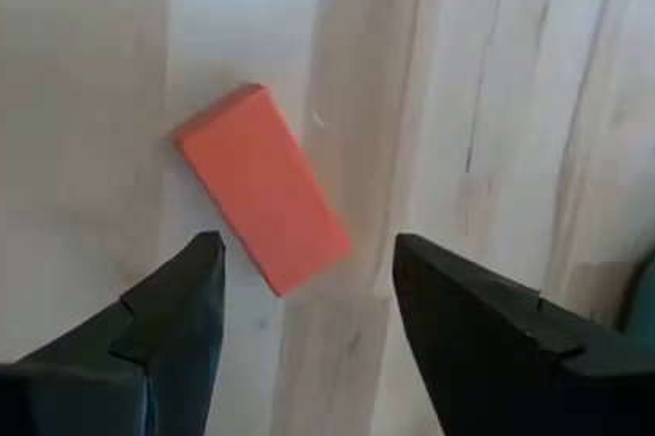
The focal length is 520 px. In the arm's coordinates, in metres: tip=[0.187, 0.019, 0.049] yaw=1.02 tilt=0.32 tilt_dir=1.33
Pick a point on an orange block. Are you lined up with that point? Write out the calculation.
Orange block: pixel (240, 149)
Where the gripper would land: (255, 195)
Gap right in the image: about -0.004 m
Gap up in the image: about 0.014 m
Image right, in the arm's axes = (cos(yaw), sin(yaw)) = (cos(1.02), sin(1.02)) = (0.523, 0.852)
Image up, in the arm's axes = (-sin(yaw), cos(yaw)) = (-0.852, 0.523)
Move = gap right * image right + gap up * image up = -0.004 * (0.523, 0.852) + 0.014 * (-0.852, 0.523) = (-0.014, 0.004) m
New position = tip + move = (0.187, 0.019) + (-0.014, 0.004) = (0.173, 0.023) m
Length of the move = sqrt((-0.014)^2 + 0.004^2) = 0.015 m
Lined up (within 0.02 m)? 0.015 < 0.02, so yes
